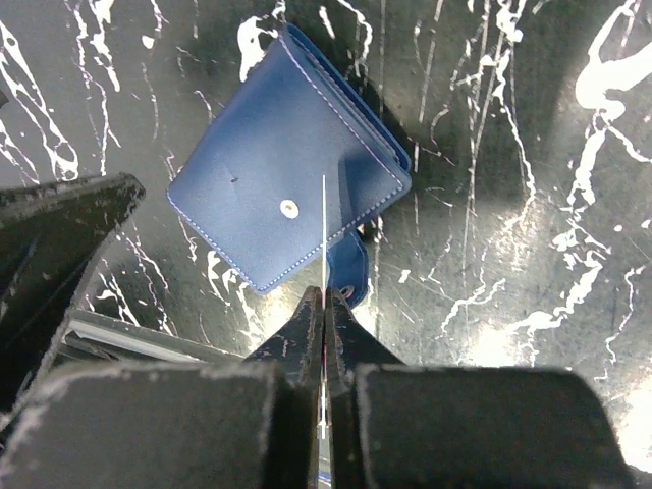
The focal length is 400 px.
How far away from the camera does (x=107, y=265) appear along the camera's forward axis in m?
0.286

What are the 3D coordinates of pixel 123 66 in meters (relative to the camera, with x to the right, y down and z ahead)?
(-0.103, -0.091, 0.196)

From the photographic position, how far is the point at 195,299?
26.6cm

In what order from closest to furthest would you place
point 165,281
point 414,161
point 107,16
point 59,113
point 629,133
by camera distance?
point 629,133 → point 414,161 → point 107,16 → point 59,113 → point 165,281

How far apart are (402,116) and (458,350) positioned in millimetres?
119

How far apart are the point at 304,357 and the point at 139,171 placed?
0.619 ft

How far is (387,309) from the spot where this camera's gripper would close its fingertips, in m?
0.067

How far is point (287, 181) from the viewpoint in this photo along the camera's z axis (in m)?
0.170

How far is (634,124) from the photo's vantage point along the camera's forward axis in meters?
0.130

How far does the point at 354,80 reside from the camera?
6.21 inches

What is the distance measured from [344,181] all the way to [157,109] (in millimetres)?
110

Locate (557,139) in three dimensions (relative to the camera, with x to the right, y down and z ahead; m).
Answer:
(0.081, -0.039, 0.141)

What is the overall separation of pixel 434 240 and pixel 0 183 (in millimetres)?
310

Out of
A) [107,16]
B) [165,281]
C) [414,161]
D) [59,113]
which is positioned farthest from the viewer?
[165,281]

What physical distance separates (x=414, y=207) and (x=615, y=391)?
0.125m

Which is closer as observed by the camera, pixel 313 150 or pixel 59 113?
pixel 313 150

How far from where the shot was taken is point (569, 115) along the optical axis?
0.445ft

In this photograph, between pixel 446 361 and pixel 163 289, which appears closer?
pixel 446 361

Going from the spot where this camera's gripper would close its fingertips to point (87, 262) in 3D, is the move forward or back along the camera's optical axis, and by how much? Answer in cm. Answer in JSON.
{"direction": "back", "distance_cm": 2.0}

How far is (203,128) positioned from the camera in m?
0.196

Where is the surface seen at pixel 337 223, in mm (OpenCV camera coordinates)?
(3, -11, 175)

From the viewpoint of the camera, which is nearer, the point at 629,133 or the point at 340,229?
the point at 629,133

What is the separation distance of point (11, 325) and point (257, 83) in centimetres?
11.6

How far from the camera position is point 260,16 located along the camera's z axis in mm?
159

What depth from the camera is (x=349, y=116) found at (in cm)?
15.0

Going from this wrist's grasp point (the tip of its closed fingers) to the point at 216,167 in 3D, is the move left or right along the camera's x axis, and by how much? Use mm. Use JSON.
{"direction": "left", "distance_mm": 50}

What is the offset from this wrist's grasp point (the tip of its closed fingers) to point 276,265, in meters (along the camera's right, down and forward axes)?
(-0.024, -0.011, 0.046)
